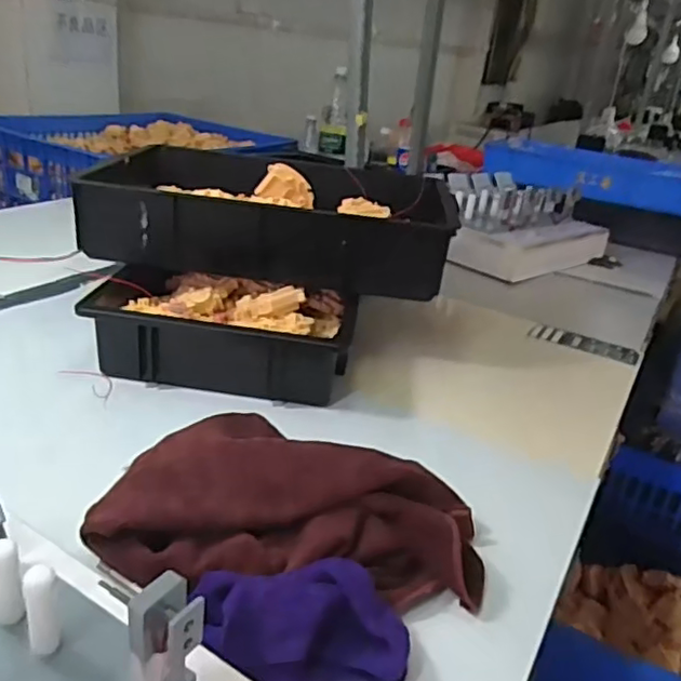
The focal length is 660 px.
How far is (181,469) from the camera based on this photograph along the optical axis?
1.700ft

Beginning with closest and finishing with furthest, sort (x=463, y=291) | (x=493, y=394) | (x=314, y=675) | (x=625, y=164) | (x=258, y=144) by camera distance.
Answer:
1. (x=314, y=675)
2. (x=493, y=394)
3. (x=463, y=291)
4. (x=625, y=164)
5. (x=258, y=144)

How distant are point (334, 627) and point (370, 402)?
1.254ft

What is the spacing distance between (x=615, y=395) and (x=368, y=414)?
0.352m

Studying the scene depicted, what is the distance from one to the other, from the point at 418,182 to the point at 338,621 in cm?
77.3

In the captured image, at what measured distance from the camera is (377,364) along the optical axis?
0.890m

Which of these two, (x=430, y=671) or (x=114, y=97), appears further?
(x=114, y=97)

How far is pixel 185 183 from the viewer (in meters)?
1.028

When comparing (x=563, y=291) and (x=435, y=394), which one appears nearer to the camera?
(x=435, y=394)

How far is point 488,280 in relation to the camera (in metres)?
1.259

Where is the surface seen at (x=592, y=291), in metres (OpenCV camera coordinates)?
(0.498, -0.097, 1.296)

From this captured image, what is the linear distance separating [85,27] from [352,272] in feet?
6.593

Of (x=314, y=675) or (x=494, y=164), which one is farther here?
(x=494, y=164)

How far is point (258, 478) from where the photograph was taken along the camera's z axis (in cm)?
53.5

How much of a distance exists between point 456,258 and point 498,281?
0.091m

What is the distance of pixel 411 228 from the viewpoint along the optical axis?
78.8 centimetres

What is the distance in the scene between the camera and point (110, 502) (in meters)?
0.502

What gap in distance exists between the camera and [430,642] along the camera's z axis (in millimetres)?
474

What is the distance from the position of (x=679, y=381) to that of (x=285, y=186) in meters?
0.936

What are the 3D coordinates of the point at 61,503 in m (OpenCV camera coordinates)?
(-0.242, 0.141, 0.569)

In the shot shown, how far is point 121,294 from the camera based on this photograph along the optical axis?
0.787 m

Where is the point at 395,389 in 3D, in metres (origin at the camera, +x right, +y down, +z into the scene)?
(0.070, 0.063, 0.837)

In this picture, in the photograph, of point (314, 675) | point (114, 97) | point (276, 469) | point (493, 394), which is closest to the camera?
point (314, 675)
